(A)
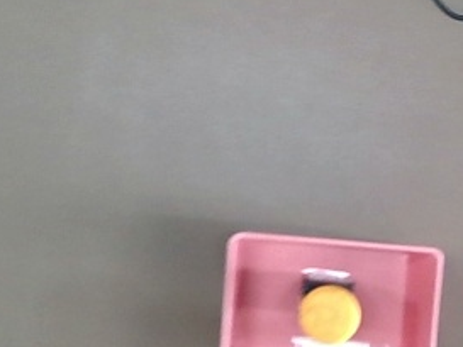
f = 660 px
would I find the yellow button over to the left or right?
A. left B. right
B
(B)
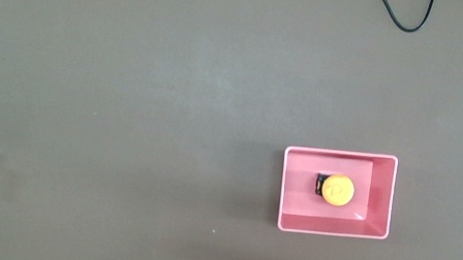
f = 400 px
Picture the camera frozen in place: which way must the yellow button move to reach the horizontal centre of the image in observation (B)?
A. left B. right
A
